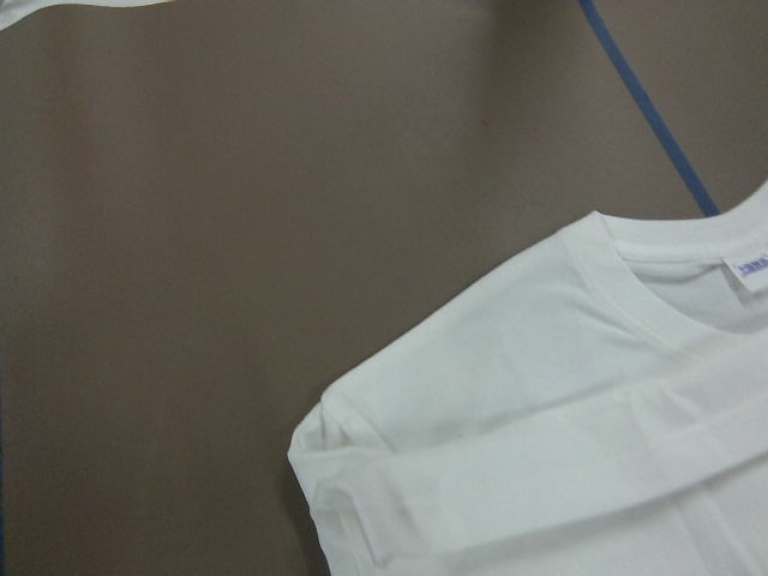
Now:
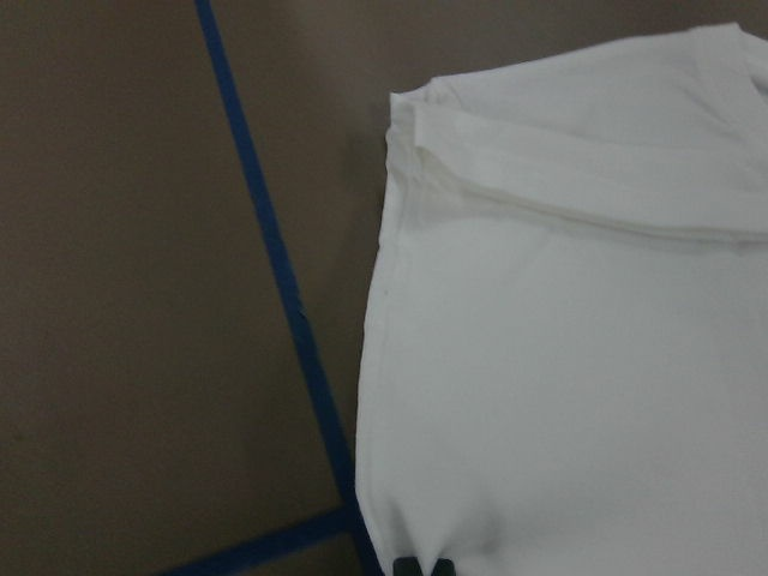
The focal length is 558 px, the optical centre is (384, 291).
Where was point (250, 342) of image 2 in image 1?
out of view
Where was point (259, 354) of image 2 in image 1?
out of view
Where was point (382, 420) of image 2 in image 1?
out of view
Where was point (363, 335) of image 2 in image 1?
out of view
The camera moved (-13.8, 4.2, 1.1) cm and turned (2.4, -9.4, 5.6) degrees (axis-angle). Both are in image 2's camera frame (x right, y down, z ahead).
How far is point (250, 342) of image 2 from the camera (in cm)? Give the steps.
Same point in image 1: out of view, so can't triangulate
Depth by eye ≈ 27.7 cm
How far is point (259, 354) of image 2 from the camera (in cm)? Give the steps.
Same point in image 1: out of view, so can't triangulate
Depth by eye ≈ 27.5 cm
